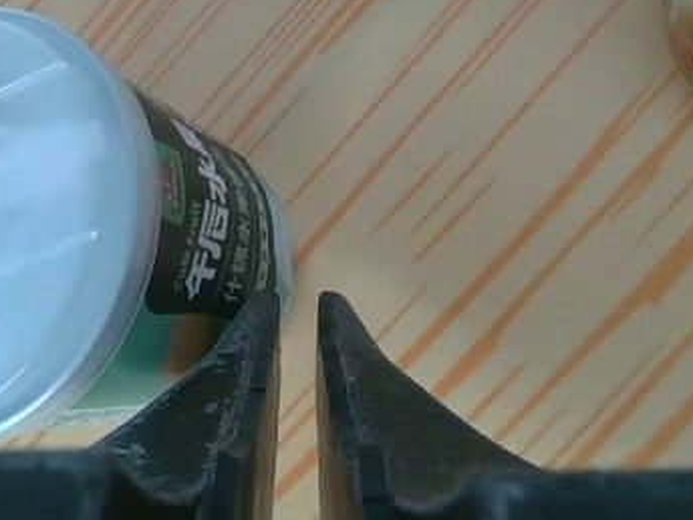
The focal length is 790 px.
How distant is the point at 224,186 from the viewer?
0.136 meters

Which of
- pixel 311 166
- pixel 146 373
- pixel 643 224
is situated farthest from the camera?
pixel 311 166

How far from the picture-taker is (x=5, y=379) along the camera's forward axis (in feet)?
0.344

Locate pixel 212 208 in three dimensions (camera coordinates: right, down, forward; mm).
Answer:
(-22, -9, 130)

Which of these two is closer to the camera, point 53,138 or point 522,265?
point 53,138

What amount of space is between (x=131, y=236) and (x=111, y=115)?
0.057 ft

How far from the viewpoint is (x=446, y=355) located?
0.158 metres

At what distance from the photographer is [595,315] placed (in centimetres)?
15.0

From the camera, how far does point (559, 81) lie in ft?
0.526

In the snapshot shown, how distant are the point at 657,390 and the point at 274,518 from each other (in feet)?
0.255

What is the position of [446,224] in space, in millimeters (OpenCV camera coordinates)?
(20, -7, 163)

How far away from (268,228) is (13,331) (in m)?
0.061

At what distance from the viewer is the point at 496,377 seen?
154 mm

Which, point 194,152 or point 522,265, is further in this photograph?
point 522,265

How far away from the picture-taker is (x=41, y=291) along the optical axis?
105mm

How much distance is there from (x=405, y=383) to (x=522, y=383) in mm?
59

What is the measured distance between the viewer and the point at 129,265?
0.106m

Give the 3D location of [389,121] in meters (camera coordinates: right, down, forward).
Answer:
(0.009, -0.030, 0.170)

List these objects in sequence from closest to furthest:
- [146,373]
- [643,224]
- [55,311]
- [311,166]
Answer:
[55,311] < [146,373] < [643,224] < [311,166]

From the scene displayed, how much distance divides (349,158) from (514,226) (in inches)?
1.52

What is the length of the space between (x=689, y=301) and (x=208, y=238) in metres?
0.087

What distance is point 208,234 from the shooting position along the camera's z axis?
0.128 metres
